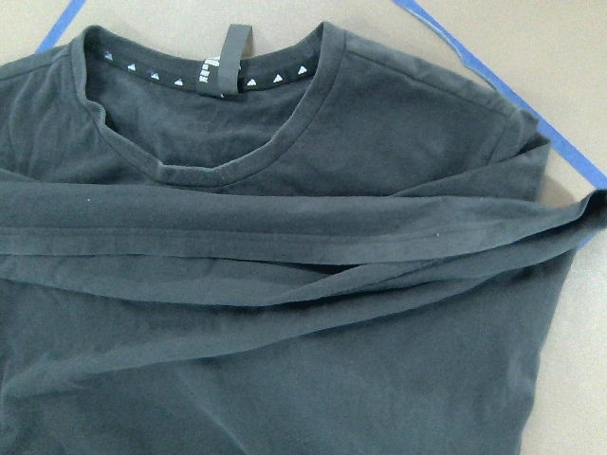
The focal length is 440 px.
Is the spot at column 386, row 352 or the spot at column 29, row 101 the nearer one?
[A] the spot at column 386, row 352 [B] the spot at column 29, row 101
[A]
Find out if the spot at column 520, row 256 is farther than 10 cm from the camera
[A] Yes [B] No
[A]
Tell me if the spot at column 456, row 184 is nearer to the camera than 48 cm.
[A] No [B] Yes
[B]
The spot at column 82, row 159 vs the spot at column 469, row 421: how much deeper into the scene is the first?
[A] 8.9 cm [B] 6.0 cm
[B]
